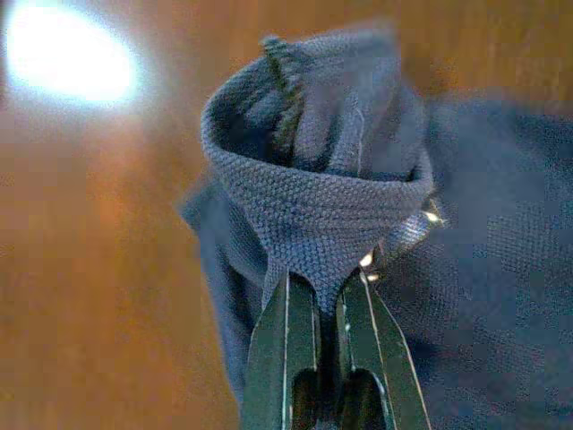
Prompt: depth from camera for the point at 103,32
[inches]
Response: 9.6in

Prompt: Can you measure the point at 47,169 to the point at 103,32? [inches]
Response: 4.2in

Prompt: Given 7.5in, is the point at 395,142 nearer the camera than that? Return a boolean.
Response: True

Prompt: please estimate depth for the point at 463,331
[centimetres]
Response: 10.9cm

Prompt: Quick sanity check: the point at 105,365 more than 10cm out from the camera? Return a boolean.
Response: True

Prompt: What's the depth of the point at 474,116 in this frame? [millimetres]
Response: 125mm

